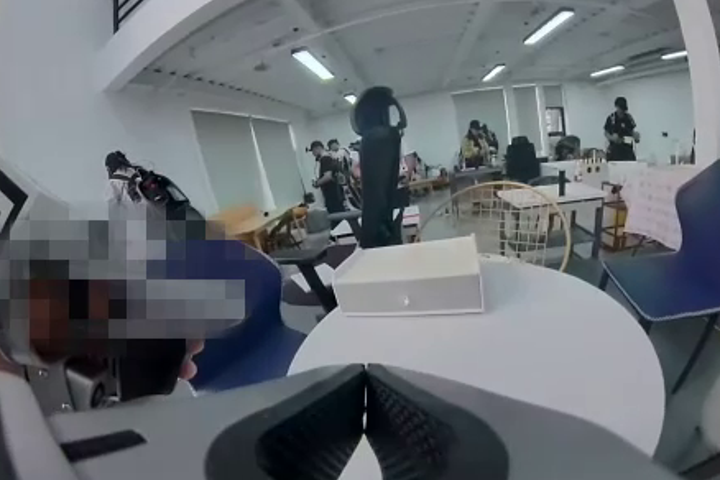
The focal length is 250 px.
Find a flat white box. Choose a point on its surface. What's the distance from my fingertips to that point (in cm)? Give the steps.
Where the fingertips would meet: at (355, 360), depth ≈ 10.7 cm
Flat white box: at (411, 273), depth ≈ 37.8 cm
Forward = object depth - fingertip depth = 37.8 - 10.7 = 27.1 cm
Right of the fingertips ≈ 7.0 cm
Down from the fingertips ≈ -0.8 cm
Total distance = √(forward² + right² + down²) = √(27.1² + 7.0² + (-0.8)²) = 28.0 cm
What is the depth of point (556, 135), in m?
4.909
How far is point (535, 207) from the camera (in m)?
1.419
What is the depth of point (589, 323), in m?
0.264
